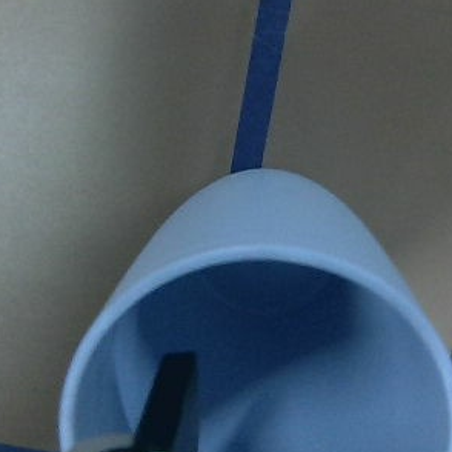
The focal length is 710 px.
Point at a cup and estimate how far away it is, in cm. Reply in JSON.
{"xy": [329, 392], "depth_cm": 19.7}
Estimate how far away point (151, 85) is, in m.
0.23
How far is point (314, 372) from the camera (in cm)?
20.8
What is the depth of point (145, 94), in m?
0.23
